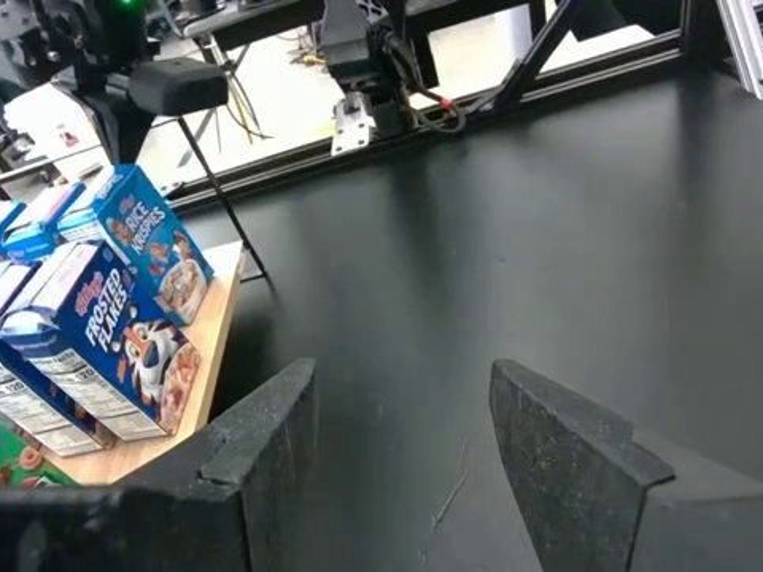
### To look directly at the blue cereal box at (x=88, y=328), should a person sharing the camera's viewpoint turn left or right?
Left

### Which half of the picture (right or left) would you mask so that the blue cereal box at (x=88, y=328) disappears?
Left

